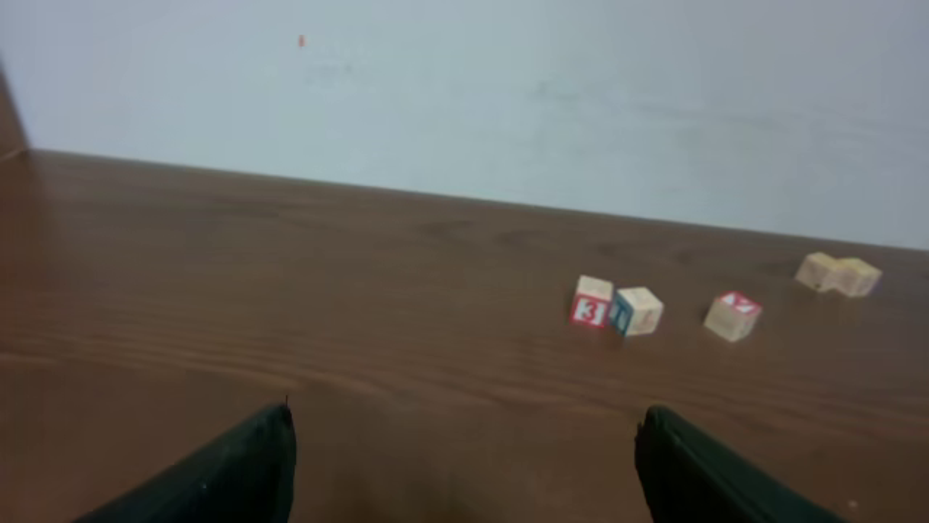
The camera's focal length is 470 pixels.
Input: How far does the arm still need to advance before the fingertips are even with the tree block at <733, 314>?
Output: 273 millimetres
Input: In which direction and by how much should the end effector translate sideways to align with the tree block at <733, 314>?
Output: right: 230 millimetres
